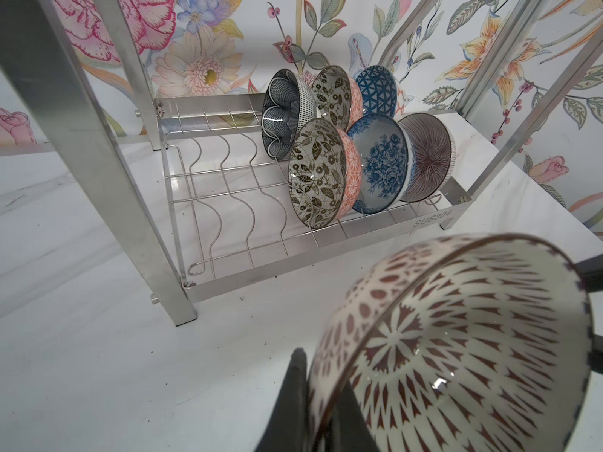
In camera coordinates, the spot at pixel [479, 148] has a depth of 542mm.
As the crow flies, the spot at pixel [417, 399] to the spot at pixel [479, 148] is 595mm.
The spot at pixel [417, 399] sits 125mm from the camera.
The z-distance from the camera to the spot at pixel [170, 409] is 230mm.
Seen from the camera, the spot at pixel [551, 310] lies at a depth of 96mm.
